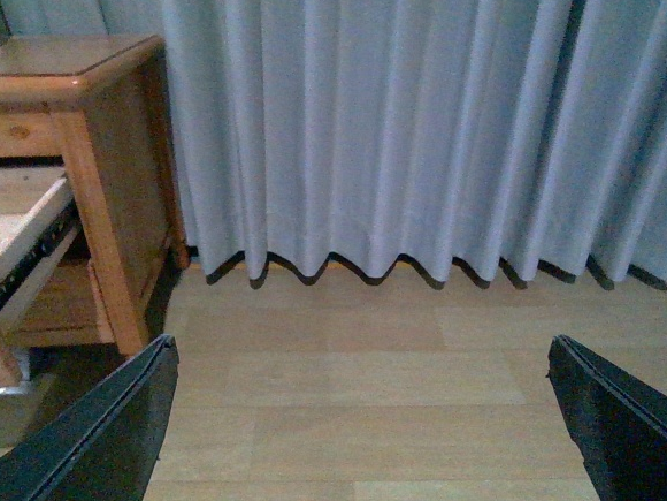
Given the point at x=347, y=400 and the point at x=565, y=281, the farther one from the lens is the point at x=565, y=281.
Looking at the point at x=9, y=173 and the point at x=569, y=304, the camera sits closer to the point at x=9, y=173.
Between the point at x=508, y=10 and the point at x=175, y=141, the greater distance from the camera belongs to the point at x=175, y=141.
